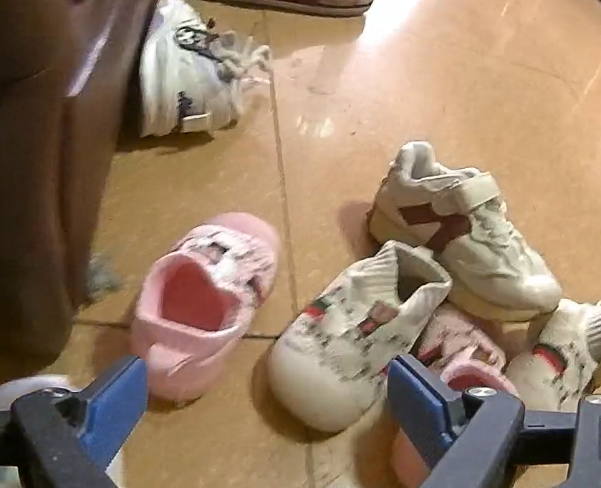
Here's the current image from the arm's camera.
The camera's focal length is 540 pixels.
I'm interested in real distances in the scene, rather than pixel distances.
Input: need distance the point at column 2, row 100 to the point at column 513, row 366
Output: ~290 millimetres.
Input: Which object has the greater depth, the point at column 513, row 366 or the point at column 276, row 116?
Output: The point at column 276, row 116.
Input: For this image, is the point at column 418, row 324 less than 200 millimetres away from the camera? (yes/no)
Output: No.
Input: What is the depth value of the point at column 288, row 151?
Output: ~440 millimetres.
